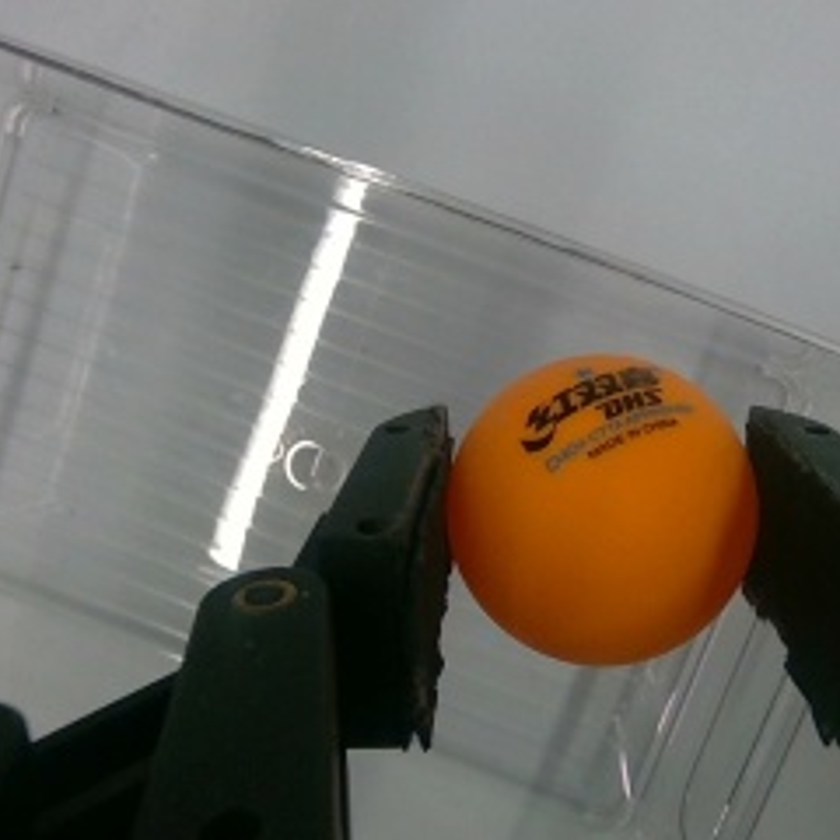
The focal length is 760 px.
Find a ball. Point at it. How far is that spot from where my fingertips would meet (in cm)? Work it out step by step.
Where the fingertips would meet: pixel (596, 470), depth ~ 11.4 cm
Ball: pixel (600, 498), depth ~ 7.6 cm
Ahead = object depth - fingertip depth = 7.6 - 11.4 = -3.8 cm
Right of the fingertips ~ -0.3 cm
Down from the fingertips ~ 0.0 cm
Total distance = sqrt(ahead**2 + right**2 + down**2) = sqrt((-3.8)**2 + (-0.3)**2 + 0.0**2) = 3.8 cm
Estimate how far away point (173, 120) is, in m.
0.233
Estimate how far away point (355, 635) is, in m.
0.071
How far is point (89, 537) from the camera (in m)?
0.251
